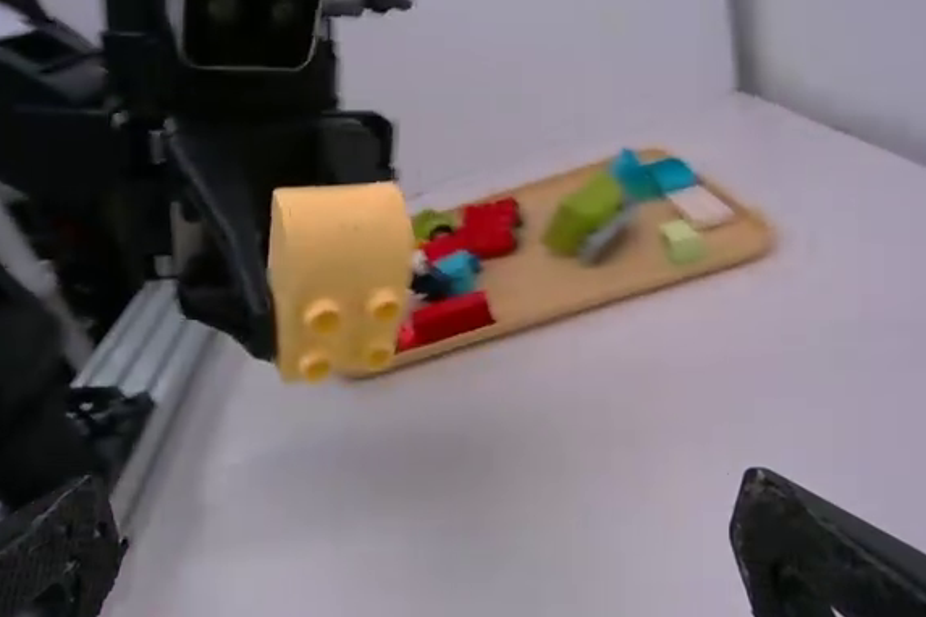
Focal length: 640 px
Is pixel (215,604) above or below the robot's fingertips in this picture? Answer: In the picture, pixel (215,604) is below the robot's fingertips.
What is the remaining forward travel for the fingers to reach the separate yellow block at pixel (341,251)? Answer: 0.069 m in the pointing direction.
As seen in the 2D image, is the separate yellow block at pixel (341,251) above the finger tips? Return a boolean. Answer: True.
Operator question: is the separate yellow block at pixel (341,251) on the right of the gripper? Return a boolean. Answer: False
